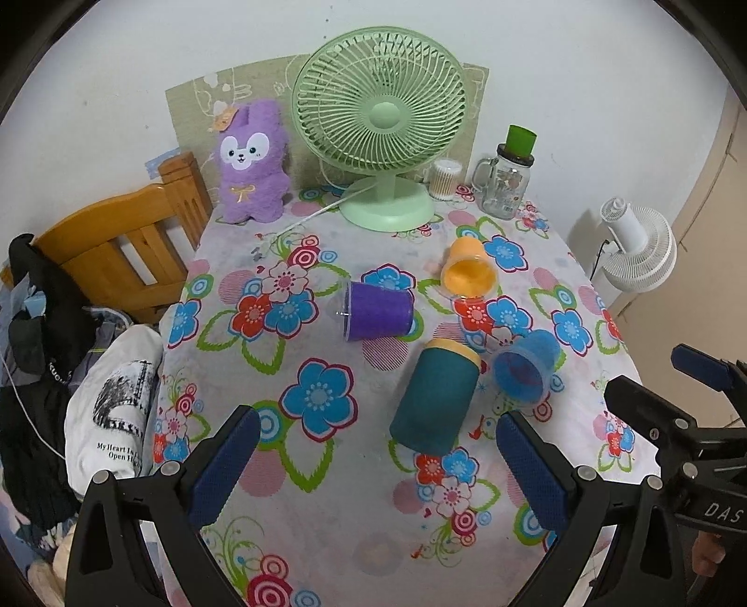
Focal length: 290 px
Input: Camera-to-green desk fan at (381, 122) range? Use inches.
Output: 11 inches.
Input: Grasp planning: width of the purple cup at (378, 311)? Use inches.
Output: 3 inches.
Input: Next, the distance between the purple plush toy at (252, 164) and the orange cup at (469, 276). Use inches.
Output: 15 inches.
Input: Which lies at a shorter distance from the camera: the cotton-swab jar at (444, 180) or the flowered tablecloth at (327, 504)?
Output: The flowered tablecloth.
